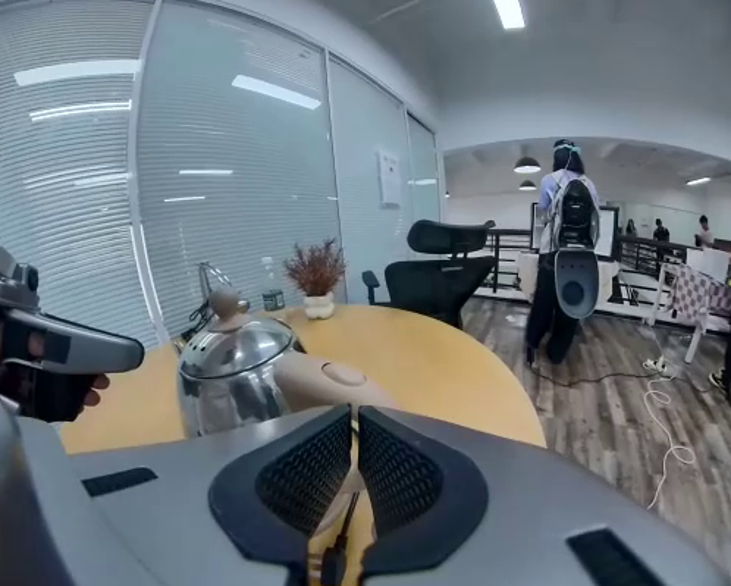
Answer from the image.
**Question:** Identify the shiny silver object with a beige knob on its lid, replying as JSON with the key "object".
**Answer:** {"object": "kettle"}

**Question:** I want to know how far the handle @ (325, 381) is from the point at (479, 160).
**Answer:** I'd say 4287 millimeters.

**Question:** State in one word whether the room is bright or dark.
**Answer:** Bright

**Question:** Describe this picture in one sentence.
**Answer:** A wide-angle view from a gripper shows a metal kettle and a small potted plant on a round wooden table in an office, with a black chair beside it and a person wearing a backpack-like device standing in the background.

